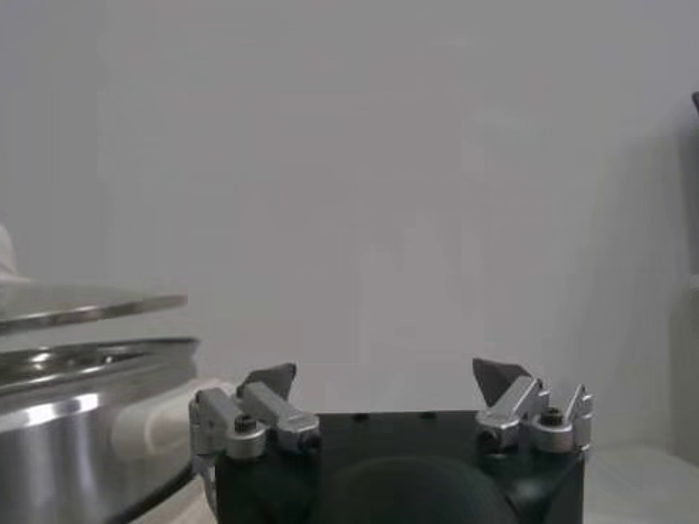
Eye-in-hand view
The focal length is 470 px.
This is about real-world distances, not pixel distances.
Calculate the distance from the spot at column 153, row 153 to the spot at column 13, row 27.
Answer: about 24.0 cm
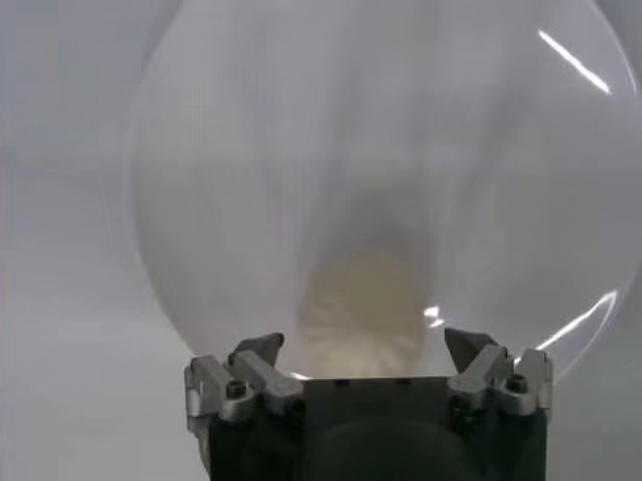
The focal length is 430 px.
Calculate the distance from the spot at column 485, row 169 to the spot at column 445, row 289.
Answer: about 8.4 cm
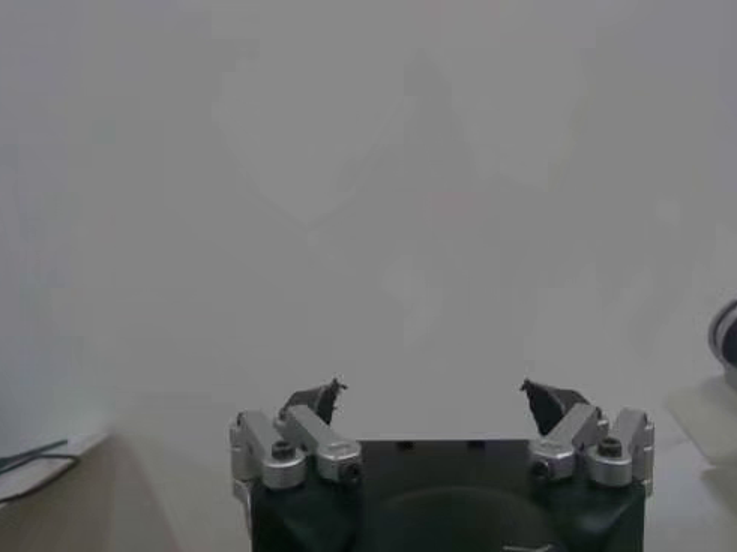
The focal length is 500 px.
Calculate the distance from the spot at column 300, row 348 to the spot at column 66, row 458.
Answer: about 28.6 cm
